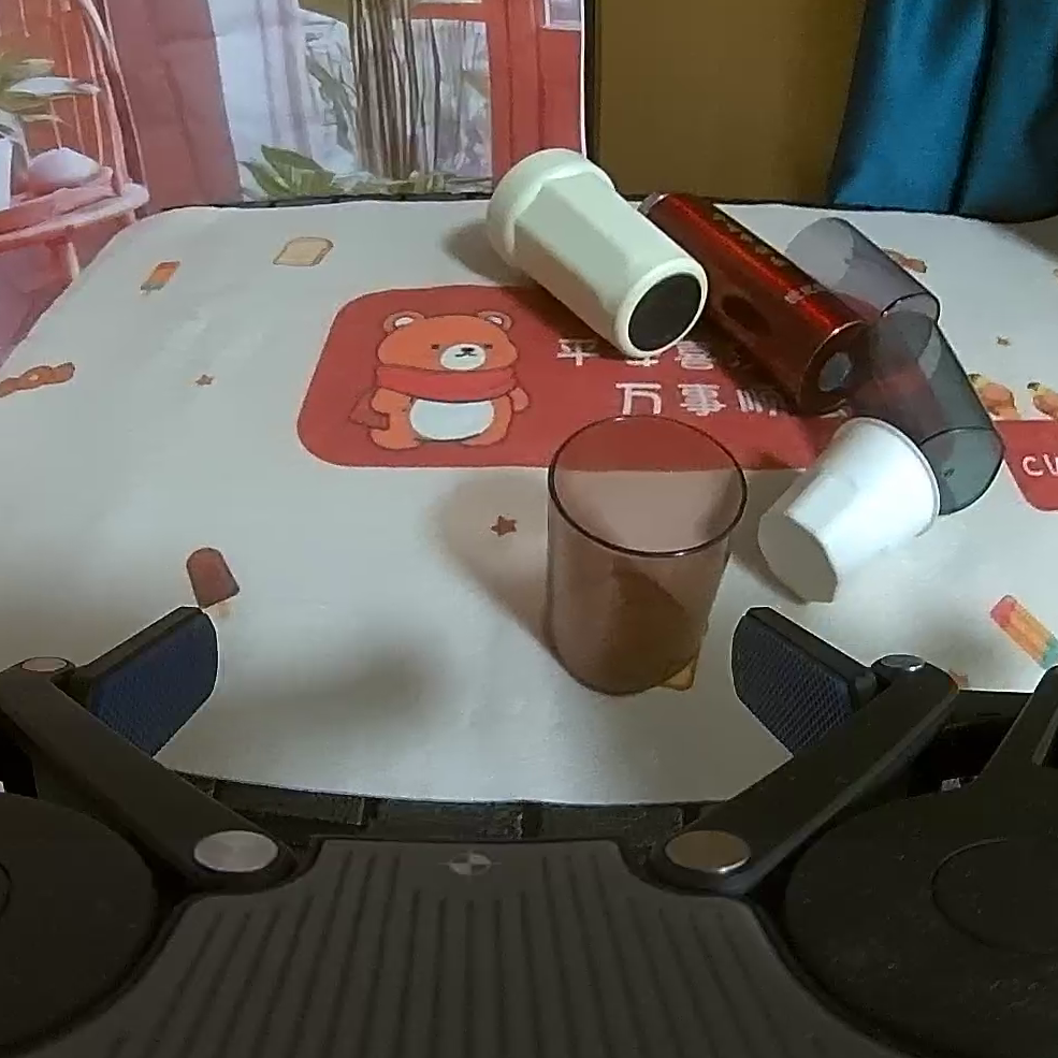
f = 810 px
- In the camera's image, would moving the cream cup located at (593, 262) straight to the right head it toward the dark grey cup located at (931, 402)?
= yes
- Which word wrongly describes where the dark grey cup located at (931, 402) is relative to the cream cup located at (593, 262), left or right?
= left
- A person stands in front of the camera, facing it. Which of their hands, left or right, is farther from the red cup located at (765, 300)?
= right
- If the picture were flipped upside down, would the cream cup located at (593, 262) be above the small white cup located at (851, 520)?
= no
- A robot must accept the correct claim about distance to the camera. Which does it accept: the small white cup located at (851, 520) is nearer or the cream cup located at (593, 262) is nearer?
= the small white cup is nearer
